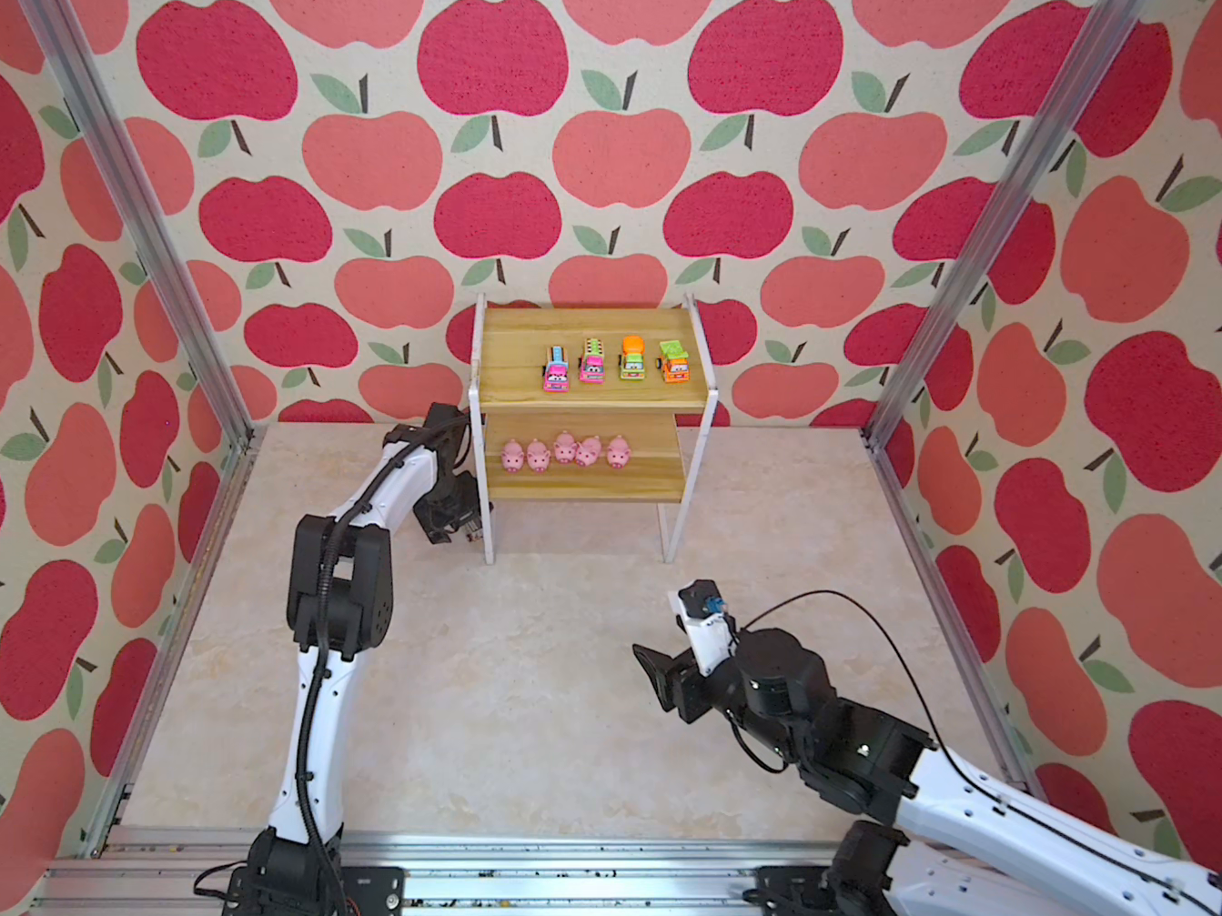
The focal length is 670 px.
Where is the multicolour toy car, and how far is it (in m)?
(673, 361), 0.808 m
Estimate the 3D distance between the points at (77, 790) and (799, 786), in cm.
91.0
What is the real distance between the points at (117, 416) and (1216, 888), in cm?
116.8
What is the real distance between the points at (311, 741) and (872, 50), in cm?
102.5
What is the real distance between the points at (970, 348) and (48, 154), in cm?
126.7
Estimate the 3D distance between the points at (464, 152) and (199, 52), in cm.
33.4
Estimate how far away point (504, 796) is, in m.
0.83
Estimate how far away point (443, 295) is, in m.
1.06
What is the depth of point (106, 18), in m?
0.77
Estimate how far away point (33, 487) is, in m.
0.74
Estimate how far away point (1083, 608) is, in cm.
80.5
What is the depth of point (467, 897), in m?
0.77
